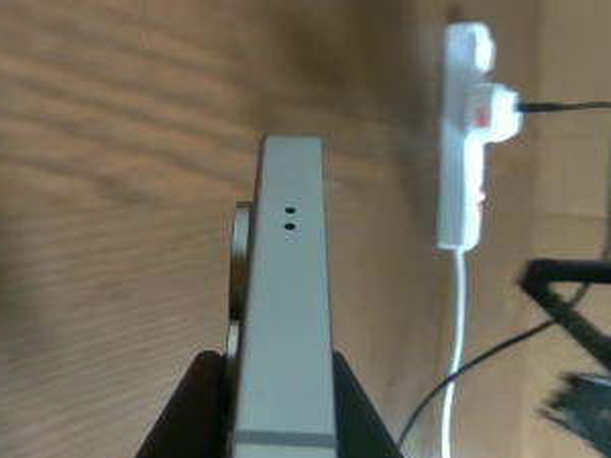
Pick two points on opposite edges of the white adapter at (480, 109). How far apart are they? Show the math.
Actual size ≈ 20.3 cm
Opposite edges: (477, 244), (483, 26)
Apparent size = √((483 - 477)² + (244 - 26)²) = 218 px
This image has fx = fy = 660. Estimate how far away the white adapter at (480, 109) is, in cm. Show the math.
Depth = focal length × actual size / apparent size = 660 × 20.3 / 218 = 61.5 cm
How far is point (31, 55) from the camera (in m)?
0.23
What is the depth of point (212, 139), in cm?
32.3
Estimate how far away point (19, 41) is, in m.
0.23
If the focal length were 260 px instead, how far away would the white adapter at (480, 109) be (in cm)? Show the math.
Depth = focal length × actual size / apparent size = 260 × 20.3 / 218 = 24.2 cm
